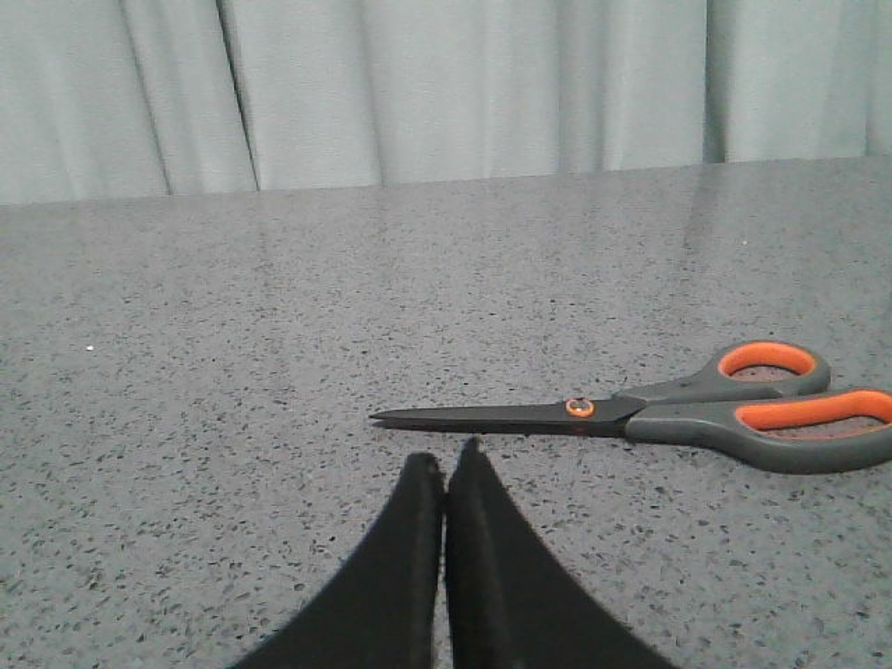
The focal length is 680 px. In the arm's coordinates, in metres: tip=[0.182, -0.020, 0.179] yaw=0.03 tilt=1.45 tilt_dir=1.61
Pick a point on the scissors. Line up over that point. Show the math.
Scissors: at (717, 410)
Going straight down, the gripper lands: below the image
Offset right in the image ≈ 0.100 m
Offset up in the image ≈ 0.122 m
Image right, in the arm's axes = (cos(yaw), sin(yaw)) = (cos(0.03), sin(0.03)) = (1.000, 0.030)
Image up, in the arm's axes = (-sin(yaw), cos(yaw)) = (-0.030, 1.000)
Move = offset right · image right + offset up · image up = 0.100 · (1.000, 0.030) + 0.122 · (-0.030, 1.000) = (0.096, 0.125) m
Target = tip + move = (0.182, -0.020) + (0.096, 0.125) = (0.278, 0.105) m
Distance to move = √(0.096² + 0.125²) = 0.158 m
Lined up before moving (within 0.02 m)? 0.158 ≥ 0.02, so no
